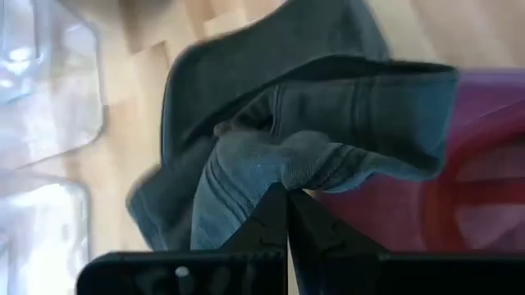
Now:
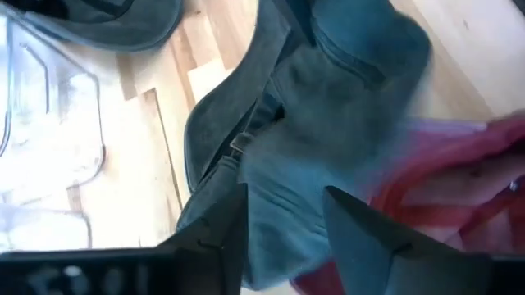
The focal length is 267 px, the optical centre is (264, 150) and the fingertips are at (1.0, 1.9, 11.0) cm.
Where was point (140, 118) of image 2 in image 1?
[147, 73]
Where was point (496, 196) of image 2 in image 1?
out of view
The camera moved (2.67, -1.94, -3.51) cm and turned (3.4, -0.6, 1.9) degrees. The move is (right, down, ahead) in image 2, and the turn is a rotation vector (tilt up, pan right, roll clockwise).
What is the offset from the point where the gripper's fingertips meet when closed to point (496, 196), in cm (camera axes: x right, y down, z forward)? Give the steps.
Match in image 1: out of view, so can't triangulate
Estimated depth ≈ 17.5 cm
Right of the camera ≈ 15.5 cm
Down from the camera ≈ 3.1 cm
From the fingertips = (right, down, depth) - fingertips = (15.5, 3.1, 17.5) - (1.0, 1.9, 11.0) = (14.5, 1.2, 6.5) cm
Is that point where the fingertips would close? no
